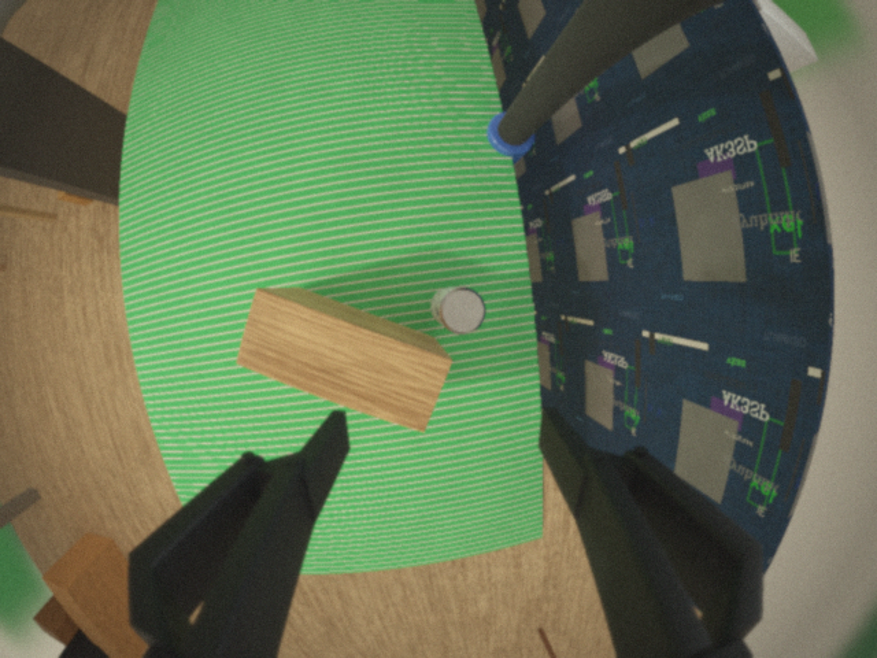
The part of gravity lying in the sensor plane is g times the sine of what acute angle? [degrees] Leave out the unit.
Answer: 10
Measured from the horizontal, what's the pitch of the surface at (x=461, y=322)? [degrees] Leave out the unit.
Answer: 0
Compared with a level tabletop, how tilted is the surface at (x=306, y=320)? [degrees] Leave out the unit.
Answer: 0
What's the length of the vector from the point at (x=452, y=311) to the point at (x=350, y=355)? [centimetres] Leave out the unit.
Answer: 16
